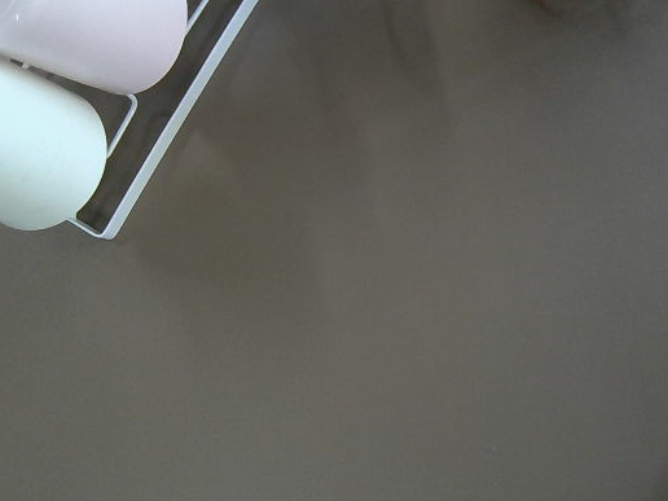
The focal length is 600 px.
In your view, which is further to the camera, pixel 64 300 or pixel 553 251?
pixel 64 300

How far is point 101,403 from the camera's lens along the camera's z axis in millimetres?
376

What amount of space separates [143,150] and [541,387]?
28.2 centimetres

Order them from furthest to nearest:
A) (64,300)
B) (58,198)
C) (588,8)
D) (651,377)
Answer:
(64,300), (588,8), (651,377), (58,198)

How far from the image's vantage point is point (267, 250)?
0.372 metres

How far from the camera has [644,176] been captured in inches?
13.71

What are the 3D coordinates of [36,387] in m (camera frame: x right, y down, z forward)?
(-0.189, 0.087, 0.382)

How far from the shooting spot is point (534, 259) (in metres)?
0.352

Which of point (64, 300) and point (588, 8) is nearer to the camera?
point (588, 8)

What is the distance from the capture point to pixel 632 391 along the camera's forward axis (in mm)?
338

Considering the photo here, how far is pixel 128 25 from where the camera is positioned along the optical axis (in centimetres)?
27.1

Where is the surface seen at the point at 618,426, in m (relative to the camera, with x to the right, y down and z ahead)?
(0.160, 0.099, 0.338)

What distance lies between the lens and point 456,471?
0.346m

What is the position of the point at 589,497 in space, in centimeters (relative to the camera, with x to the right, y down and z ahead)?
(14.3, 13.9, 33.6)

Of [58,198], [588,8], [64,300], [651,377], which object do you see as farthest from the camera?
[64,300]

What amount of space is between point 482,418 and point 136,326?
217 mm

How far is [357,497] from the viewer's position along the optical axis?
352 millimetres

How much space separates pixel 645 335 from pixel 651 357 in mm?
13

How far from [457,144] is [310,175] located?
9.2 centimetres

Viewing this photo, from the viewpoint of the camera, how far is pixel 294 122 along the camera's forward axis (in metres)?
0.378

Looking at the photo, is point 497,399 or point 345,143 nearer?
point 497,399

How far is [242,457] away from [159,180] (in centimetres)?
18.0

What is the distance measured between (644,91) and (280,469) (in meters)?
0.310
